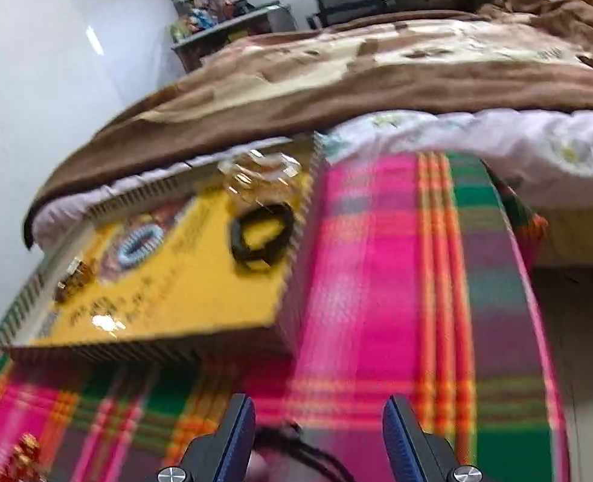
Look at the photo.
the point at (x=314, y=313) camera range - 223 millimeters
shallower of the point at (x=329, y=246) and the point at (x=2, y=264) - The point at (x=329, y=246)
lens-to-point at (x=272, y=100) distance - 801 millimeters
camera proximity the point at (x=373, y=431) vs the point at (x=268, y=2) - The point at (x=373, y=431)
